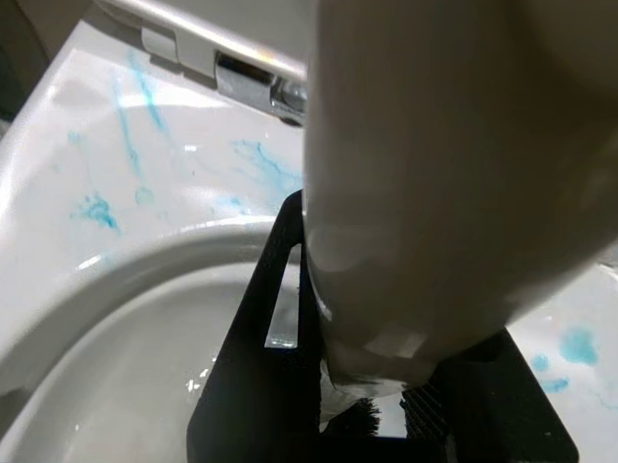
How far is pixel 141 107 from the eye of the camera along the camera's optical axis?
9.92 inches

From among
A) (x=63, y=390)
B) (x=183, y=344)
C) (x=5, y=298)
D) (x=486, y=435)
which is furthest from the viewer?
(x=183, y=344)

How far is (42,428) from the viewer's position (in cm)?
27.4

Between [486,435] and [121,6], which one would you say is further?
[121,6]

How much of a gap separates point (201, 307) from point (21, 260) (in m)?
0.110

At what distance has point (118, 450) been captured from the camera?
31.7 centimetres

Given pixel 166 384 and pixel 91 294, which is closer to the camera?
pixel 91 294

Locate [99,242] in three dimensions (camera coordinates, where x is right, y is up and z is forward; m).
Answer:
(-0.099, -0.005, 0.232)

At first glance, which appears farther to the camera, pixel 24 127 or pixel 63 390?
pixel 63 390

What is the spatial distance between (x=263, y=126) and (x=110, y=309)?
0.430 ft

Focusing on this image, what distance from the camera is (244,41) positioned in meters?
0.217

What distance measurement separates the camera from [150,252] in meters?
0.237

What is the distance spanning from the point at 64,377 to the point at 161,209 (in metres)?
0.121

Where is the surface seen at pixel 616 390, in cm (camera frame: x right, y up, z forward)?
(14.9, -7.7, 23.6)

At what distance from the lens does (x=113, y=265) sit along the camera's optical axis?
232 mm

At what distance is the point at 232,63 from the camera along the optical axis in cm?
23.4

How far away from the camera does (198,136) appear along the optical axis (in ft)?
0.820

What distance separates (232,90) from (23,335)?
0.499 ft

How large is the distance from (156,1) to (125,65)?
0.051m

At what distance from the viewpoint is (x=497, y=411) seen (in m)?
0.076

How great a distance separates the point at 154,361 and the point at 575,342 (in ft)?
0.807

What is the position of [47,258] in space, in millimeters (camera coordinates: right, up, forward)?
(-122, -13, 228)

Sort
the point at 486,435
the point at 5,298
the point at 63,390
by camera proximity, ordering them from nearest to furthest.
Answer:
the point at 486,435 < the point at 5,298 < the point at 63,390
